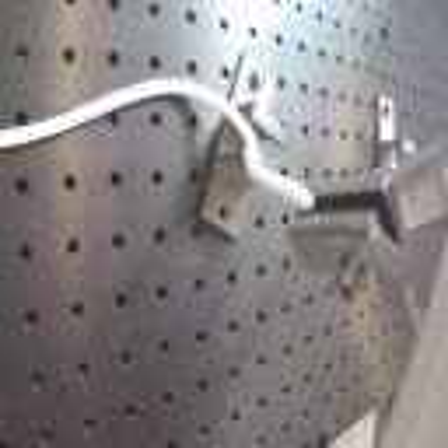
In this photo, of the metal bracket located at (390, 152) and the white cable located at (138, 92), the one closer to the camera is the white cable.
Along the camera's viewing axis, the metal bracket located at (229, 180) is 23 centimeters out.
